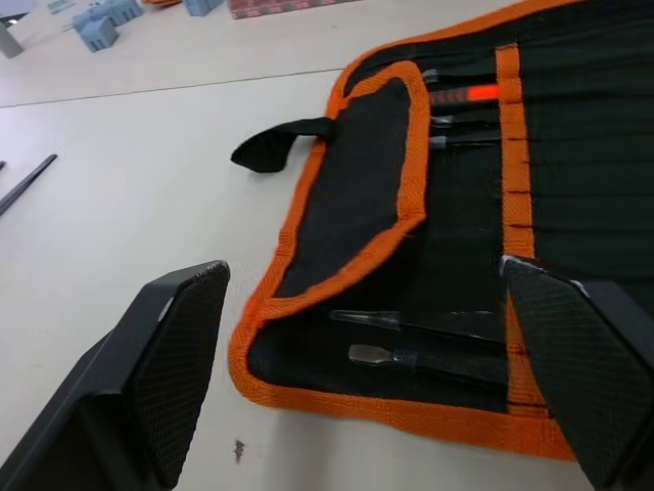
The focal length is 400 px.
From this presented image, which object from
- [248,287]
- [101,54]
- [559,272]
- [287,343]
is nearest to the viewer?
[559,272]

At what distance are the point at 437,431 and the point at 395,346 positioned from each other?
0.080 feet

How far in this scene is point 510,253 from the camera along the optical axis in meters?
0.123

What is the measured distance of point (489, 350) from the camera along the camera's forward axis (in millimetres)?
103

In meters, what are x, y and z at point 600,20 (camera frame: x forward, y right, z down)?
(0.179, 0.123, -0.100)

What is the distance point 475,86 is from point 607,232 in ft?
0.312

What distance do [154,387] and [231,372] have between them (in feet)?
0.213

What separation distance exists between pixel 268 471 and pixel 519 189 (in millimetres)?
119

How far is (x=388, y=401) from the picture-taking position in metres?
0.108

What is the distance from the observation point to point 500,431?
0.094 metres

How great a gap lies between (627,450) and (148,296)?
0.272 ft

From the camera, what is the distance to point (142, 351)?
0.060m

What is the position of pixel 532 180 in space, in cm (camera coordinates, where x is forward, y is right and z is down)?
(13.9, 7.1, -2.2)

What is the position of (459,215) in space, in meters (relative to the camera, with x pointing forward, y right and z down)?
(0.139, 0.046, -0.009)

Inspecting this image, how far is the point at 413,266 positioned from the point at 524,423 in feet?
0.178

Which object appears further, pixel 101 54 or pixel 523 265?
pixel 101 54

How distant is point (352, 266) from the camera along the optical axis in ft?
0.429

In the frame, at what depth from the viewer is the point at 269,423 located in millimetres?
118

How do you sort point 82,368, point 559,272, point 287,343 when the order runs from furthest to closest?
point 287,343 > point 559,272 > point 82,368

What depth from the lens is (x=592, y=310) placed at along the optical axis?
0.221 feet

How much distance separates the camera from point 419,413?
0.338 ft

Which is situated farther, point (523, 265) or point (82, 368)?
point (523, 265)

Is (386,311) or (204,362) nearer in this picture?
(204,362)
